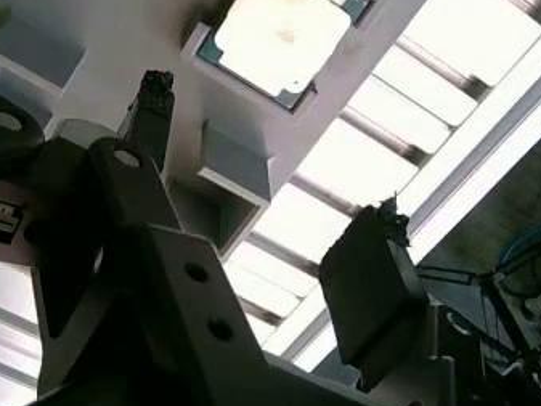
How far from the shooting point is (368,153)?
307mm

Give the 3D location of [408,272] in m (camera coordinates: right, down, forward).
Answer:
(0.029, 0.015, 0.137)

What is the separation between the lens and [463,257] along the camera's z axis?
1428mm

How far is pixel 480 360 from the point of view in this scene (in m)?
0.108

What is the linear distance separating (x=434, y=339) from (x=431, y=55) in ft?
0.646

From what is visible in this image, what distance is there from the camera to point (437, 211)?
326 mm

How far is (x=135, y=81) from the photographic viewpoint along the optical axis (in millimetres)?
273

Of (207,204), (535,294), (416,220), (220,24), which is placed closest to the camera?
(220,24)

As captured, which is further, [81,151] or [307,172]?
[307,172]

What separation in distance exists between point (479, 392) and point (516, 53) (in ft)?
0.730

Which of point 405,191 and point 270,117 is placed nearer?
point 270,117

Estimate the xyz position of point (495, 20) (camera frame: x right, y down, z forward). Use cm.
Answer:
(9.4, -7.7, 27.7)

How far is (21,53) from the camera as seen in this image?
9.19 inches

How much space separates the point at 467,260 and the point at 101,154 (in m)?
1.409

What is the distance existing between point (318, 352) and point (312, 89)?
0.167 m

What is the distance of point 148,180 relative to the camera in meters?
0.107

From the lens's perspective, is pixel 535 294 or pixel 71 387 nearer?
pixel 71 387

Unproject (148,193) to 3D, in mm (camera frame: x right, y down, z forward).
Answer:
(-20, -2, 104)

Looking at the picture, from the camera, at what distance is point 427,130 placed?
303mm

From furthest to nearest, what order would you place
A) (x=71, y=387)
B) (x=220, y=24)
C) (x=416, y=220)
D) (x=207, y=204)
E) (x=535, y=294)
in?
(x=535, y=294)
(x=416, y=220)
(x=207, y=204)
(x=220, y=24)
(x=71, y=387)

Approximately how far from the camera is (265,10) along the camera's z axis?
0.812 ft

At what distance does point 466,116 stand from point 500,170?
35 millimetres

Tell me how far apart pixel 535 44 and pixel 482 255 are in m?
1.209
